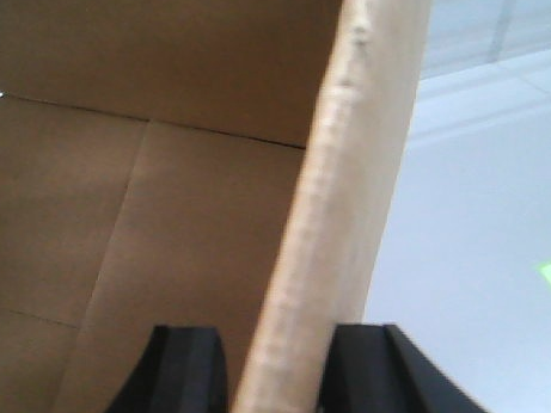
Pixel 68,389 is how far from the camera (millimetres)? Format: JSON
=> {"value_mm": 318}
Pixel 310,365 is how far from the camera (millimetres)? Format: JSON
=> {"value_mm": 92}
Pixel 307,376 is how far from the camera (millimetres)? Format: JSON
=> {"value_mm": 91}
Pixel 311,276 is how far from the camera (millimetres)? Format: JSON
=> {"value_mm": 91}
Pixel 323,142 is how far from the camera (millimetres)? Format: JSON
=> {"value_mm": 94}
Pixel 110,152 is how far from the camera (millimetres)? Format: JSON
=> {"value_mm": 360}
